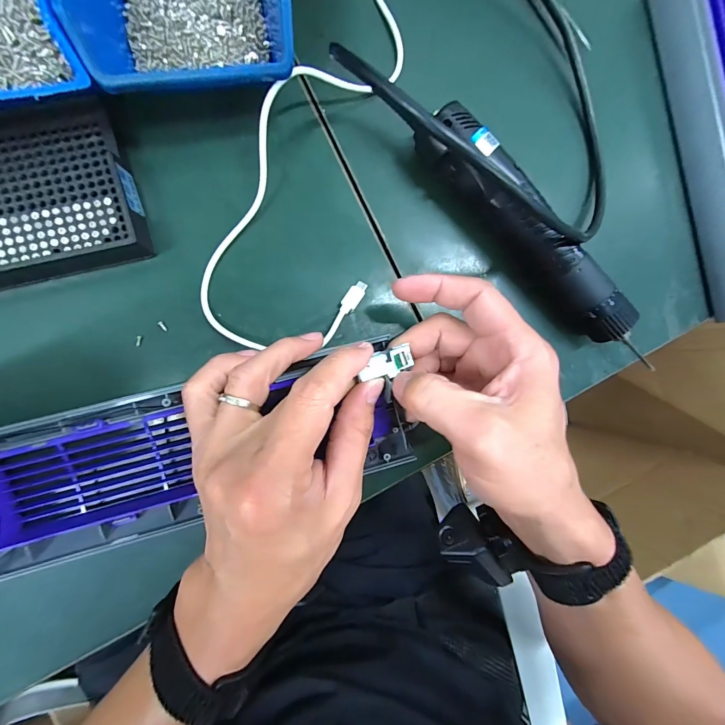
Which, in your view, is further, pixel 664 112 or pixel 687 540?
pixel 687 540

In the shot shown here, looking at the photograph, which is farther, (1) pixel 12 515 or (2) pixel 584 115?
(2) pixel 584 115

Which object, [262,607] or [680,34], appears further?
[680,34]

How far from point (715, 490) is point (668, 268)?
1.664 feet

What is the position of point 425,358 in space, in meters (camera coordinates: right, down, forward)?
(0.040, -0.003, 0.212)

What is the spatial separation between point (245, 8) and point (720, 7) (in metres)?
0.344

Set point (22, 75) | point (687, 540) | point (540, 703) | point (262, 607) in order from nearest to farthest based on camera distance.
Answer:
point (262, 607), point (22, 75), point (540, 703), point (687, 540)

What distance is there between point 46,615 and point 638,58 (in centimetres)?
60.1

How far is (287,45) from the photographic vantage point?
18.3 centimetres

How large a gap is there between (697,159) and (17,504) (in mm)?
536

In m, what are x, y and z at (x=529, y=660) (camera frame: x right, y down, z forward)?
(0.174, 0.311, 0.346)

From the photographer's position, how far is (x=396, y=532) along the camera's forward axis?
1.170 ft

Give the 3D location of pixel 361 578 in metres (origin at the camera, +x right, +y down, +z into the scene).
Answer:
(-0.001, 0.219, 0.336)

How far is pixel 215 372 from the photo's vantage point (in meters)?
0.180

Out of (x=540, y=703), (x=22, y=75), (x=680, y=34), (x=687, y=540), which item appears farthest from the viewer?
(x=687, y=540)

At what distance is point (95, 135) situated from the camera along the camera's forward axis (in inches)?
8.08

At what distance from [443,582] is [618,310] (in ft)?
1.185

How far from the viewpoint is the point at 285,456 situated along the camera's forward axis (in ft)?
0.451

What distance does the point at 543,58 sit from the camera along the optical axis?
0.816 ft

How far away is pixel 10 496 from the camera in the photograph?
0.204 metres

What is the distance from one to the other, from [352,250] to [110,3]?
20.7 centimetres

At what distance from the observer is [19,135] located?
201 millimetres

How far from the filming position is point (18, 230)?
0.202m
